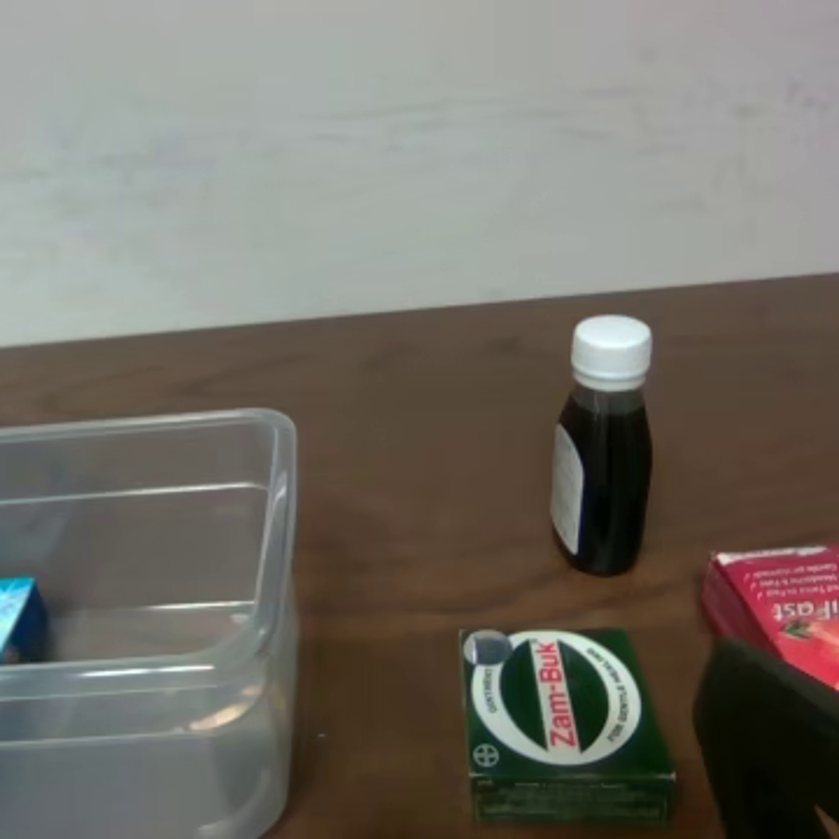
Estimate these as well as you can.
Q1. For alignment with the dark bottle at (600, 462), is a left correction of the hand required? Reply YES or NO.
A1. NO.

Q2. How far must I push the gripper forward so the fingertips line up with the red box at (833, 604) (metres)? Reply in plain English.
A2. Along the tool axis, the red box at (833, 604) sits beyond the tool tip by 0.144 m.

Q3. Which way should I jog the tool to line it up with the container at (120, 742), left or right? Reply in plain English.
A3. The side of the gripper that the container at (120, 742) is on is the left.

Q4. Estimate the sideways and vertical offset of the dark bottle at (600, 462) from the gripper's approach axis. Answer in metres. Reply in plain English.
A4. To center the dark bottle at (600, 462) on the tool axis, the gripper moves 0.113 m right and 0.074 m down.

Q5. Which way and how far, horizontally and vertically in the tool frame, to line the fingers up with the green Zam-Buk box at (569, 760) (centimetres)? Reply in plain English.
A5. To line the gripper up with the green Zam-Buk box at (569, 760) in its own frame, it should move 7.7 cm right and 12.6 cm down.

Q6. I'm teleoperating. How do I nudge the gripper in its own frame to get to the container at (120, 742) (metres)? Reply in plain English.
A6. The hand-frame displacement from the fingertips to the container at (120, 742) is 0.055 m left, 0.094 m down and 0.077 m forward.

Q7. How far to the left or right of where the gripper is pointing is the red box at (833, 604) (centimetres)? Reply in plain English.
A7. Taken left-right from the claw, the red box at (833, 604) is located 18.1 cm right.

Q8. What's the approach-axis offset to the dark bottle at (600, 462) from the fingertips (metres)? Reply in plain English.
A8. In the gripper's forward direction, the gap from the tips to the dark bottle at (600, 462) measures 0.203 m.

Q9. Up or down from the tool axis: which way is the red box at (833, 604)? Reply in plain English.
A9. In the end effector's frame, the vertical direction toward the red box at (833, 604) is down.

